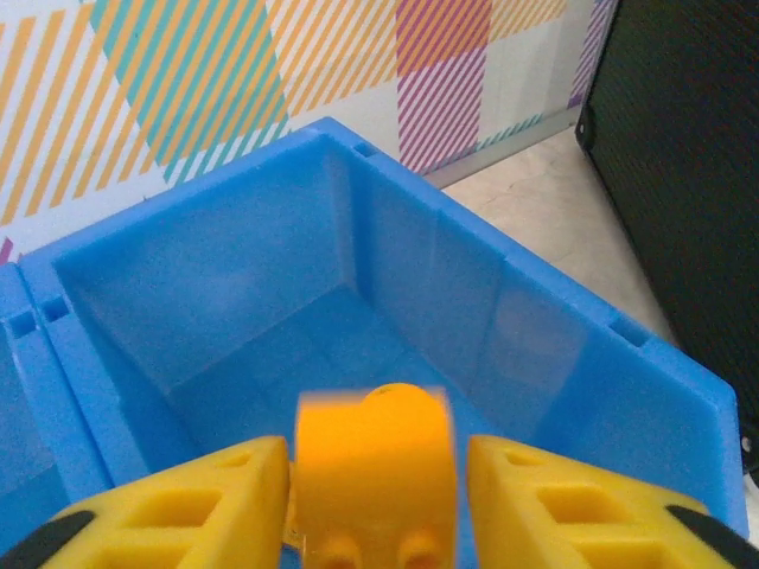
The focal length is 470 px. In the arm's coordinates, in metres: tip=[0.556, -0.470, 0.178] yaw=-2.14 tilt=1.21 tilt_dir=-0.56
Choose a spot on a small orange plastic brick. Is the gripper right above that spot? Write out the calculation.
Small orange plastic brick: at (374, 467)
Spot straight below the gripper: (376, 462)
Offset right in the image ≈ -0.001 m
Offset up in the image ≈ -0.004 m
Image right, in the arm's axes = (cos(yaw), sin(yaw)) = (cos(-2.14), sin(-2.14)) = (-0.539, -0.842)
Image up, in the arm's axes = (-sin(yaw), cos(yaw)) = (0.842, -0.539)
Move = offset right · image right + offset up · image up = -0.001 · (-0.539, -0.842) + (-0.004) · (0.842, -0.539) = (-0.003, 0.003) m
Target = tip + move = (0.556, -0.470) + (-0.003, 0.003) = (0.553, -0.467) m
Length of the move = √((-0.003)² + 0.003²) = 0.004 m
Lined up (within 0.02 m)? 0.004 < 0.02, so yes
